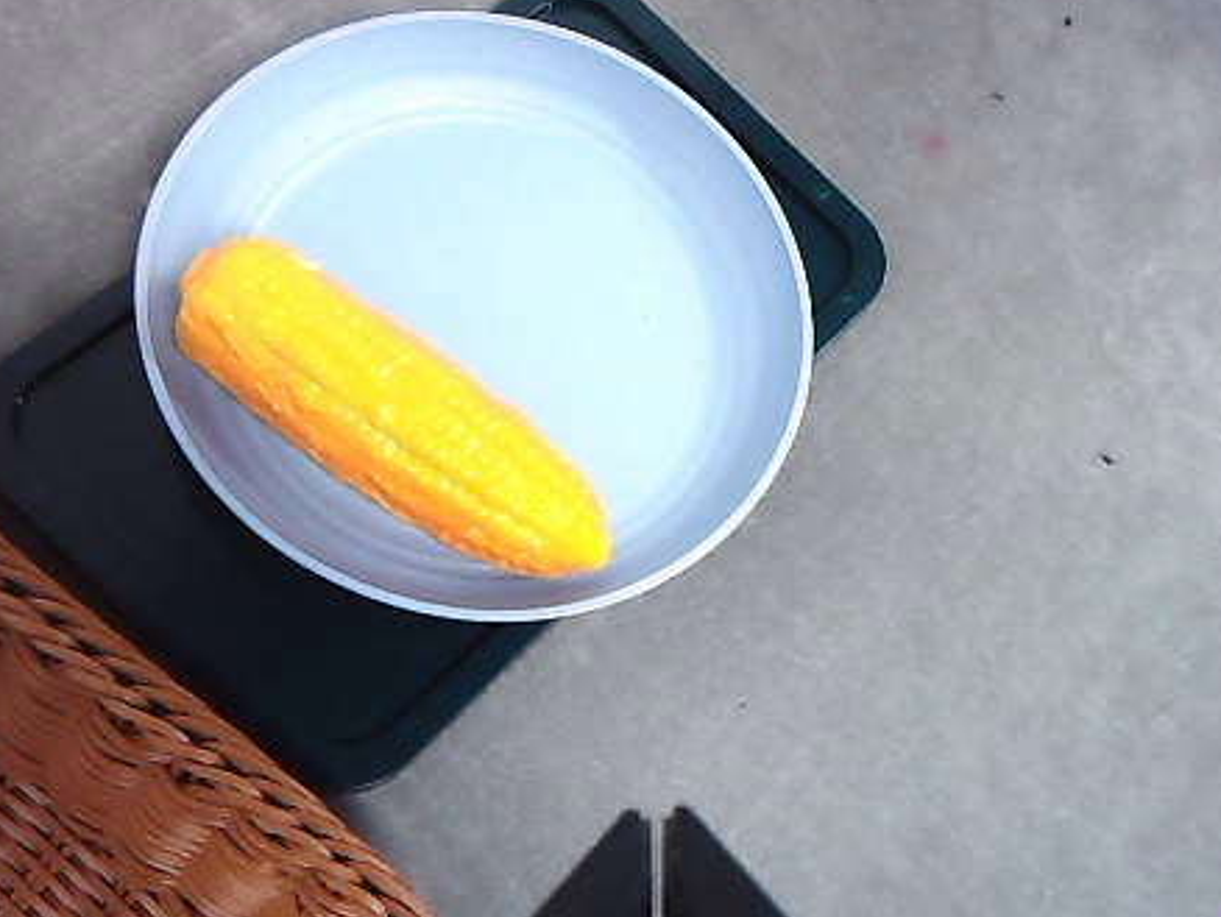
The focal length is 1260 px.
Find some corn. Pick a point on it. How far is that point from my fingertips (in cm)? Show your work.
Where the fingertips would meet: at (669, 843), depth ≈ 12.3 cm
Corn: at (324, 369), depth ≈ 34.3 cm
Forward = object depth - fingertip depth = 34.3 - 12.3 = 22.0 cm
Right of the fingertips ≈ -9.1 cm
Down from the fingertips ≈ -7.6 cm
Straight-line distance = √(forward² + right² + down²) = √(22.0² + (-9.1)² + (-7.6)²) = 25.0 cm
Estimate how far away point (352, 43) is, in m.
0.402
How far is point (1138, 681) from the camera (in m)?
0.433
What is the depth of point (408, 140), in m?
0.424
